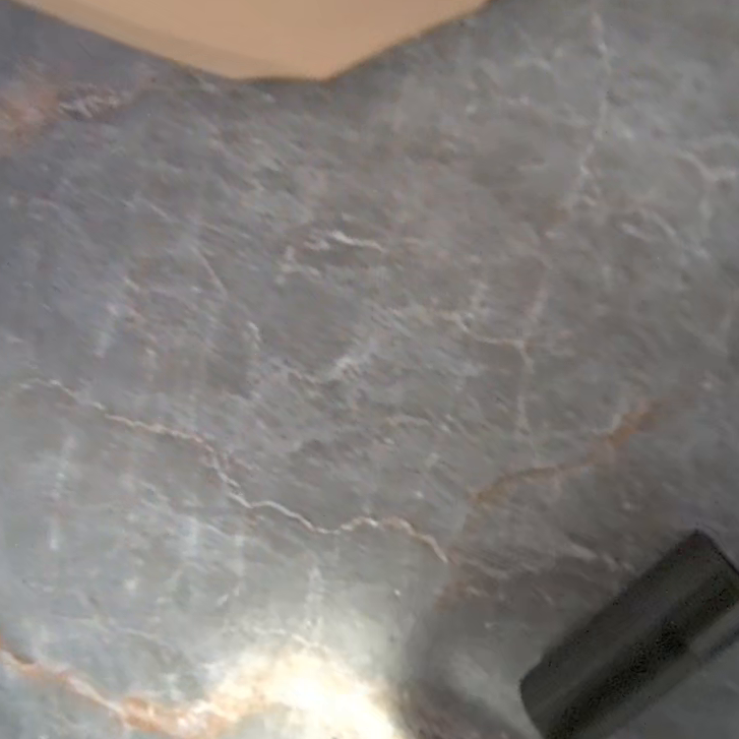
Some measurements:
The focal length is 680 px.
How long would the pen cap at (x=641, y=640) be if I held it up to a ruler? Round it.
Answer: 0.04 meters
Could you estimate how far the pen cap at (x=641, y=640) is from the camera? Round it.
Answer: 0.10 meters
